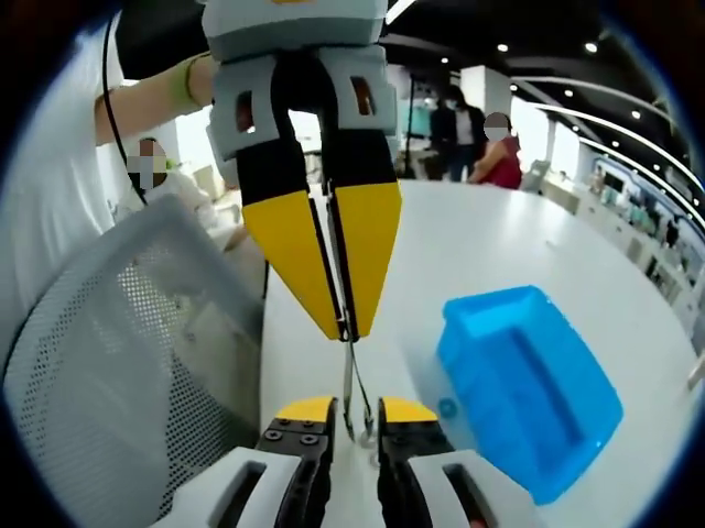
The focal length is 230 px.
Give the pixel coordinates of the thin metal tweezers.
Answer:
[350, 385]

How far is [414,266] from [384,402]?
9.57 inches

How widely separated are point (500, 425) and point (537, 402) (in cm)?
8.2

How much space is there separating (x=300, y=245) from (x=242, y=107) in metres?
0.062

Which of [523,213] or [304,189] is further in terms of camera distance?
[523,213]

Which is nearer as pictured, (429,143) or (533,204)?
(533,204)

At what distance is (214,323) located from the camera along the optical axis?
0.623 ft

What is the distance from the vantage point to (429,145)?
184.4cm

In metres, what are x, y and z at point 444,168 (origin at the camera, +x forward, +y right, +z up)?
(1.986, 0.877, 1.105)

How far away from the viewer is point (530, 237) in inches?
16.49

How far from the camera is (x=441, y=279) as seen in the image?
0.291 meters

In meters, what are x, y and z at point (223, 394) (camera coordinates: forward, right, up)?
(0.162, -0.115, -0.098)

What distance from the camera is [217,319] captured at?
0.195m

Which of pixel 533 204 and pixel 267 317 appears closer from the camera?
pixel 267 317

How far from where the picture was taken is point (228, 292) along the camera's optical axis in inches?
8.51

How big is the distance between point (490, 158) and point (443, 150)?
61.7 cm

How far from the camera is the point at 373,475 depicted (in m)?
0.116

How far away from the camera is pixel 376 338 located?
0.714 feet
